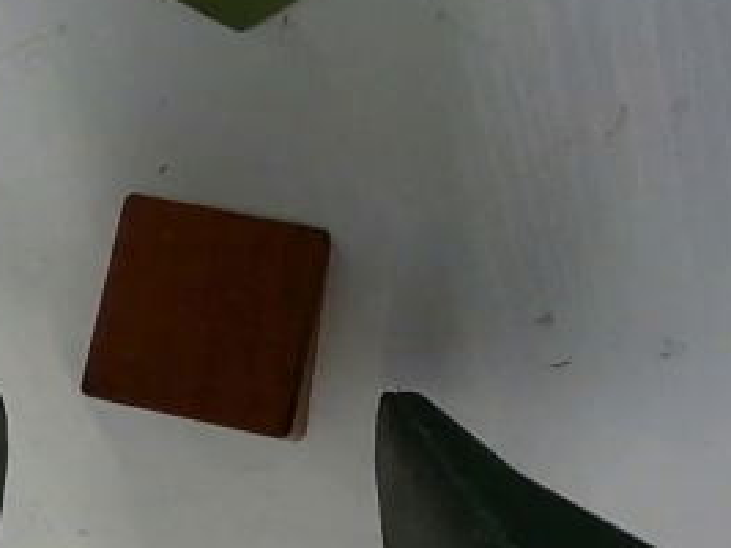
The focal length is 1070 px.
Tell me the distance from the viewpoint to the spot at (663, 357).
Close to 14.7 centimetres.
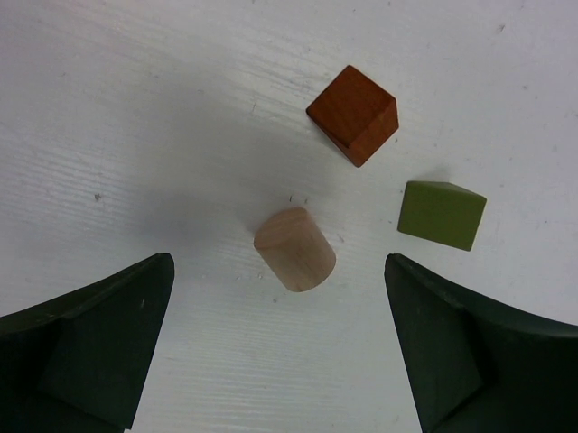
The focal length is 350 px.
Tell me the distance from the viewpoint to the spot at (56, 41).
Close to 13.0 centimetres.
